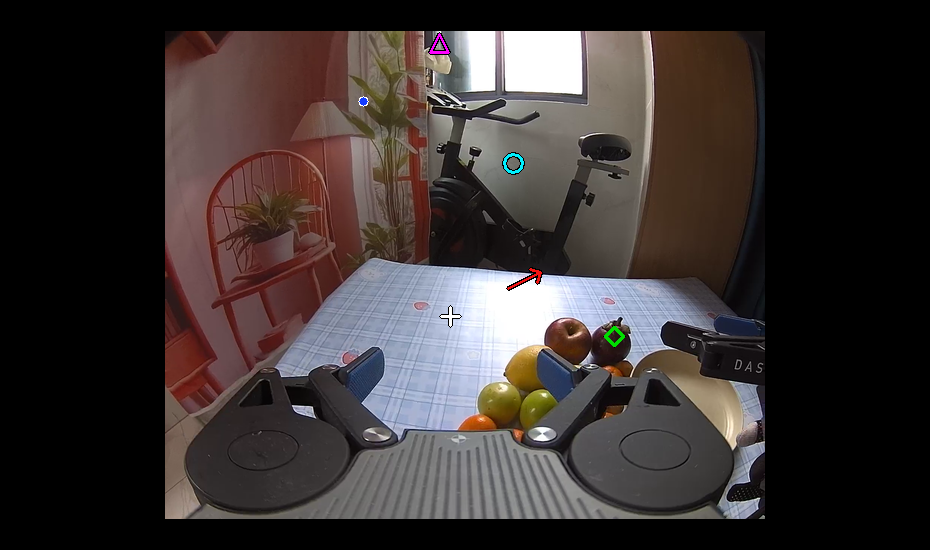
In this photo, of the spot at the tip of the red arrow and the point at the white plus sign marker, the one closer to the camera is the point at the white plus sign marker.
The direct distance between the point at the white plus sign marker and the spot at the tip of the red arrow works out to 31.5 inches.
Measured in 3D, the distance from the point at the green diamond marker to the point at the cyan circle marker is 47.2 inches.
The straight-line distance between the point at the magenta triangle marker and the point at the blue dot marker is 42.8 inches.
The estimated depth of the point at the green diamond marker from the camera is 12.5 inches.
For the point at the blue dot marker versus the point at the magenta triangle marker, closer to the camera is the point at the blue dot marker.
